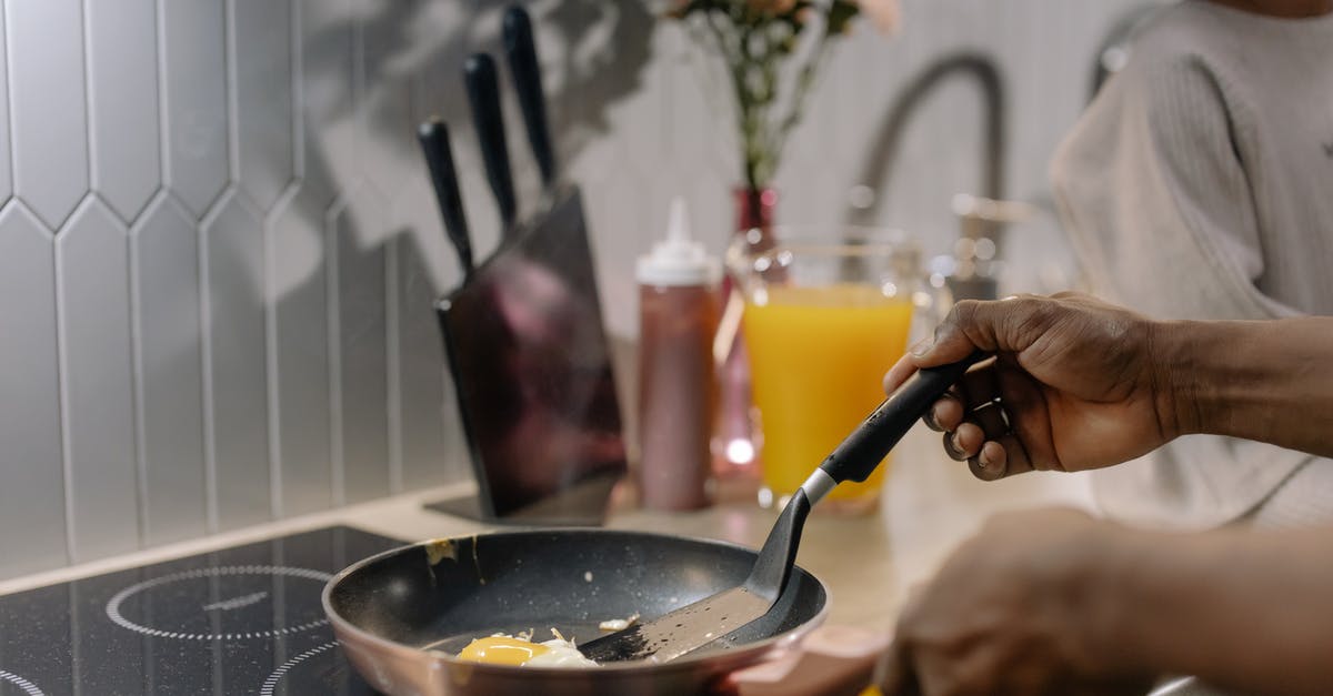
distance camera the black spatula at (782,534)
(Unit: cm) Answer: Approximately 86.8 centimetres
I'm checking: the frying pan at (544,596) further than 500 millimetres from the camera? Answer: Yes
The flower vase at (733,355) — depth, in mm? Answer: Approximately 1214 millimetres
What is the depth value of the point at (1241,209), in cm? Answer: Approximately 107.2 centimetres
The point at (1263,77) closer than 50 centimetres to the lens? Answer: No
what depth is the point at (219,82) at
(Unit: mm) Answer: Approximately 1006 millimetres
